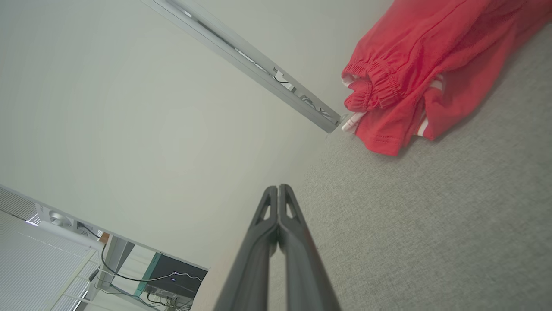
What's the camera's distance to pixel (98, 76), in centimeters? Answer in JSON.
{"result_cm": 61.6}
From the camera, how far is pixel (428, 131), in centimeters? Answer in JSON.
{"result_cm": 18.8}
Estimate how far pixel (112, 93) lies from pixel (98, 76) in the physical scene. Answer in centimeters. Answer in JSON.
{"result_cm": 5.8}
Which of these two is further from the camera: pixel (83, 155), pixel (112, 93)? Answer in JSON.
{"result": "pixel (83, 155)"}
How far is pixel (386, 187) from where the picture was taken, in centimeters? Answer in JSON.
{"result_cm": 20.8}
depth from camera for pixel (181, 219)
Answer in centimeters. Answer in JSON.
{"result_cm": 89.9}
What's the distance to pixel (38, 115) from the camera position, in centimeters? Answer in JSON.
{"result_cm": 67.4}
